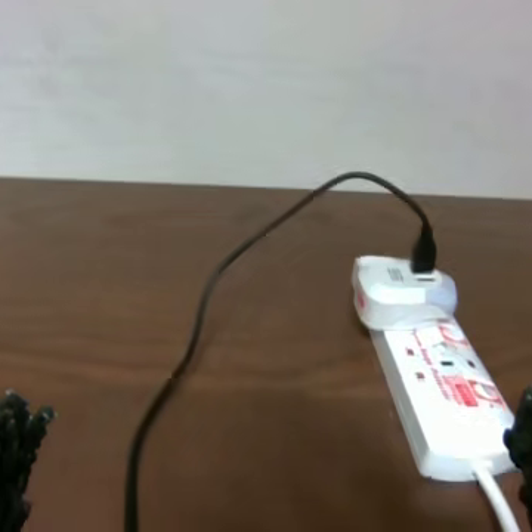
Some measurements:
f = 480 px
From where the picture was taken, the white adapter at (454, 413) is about 279 mm away.
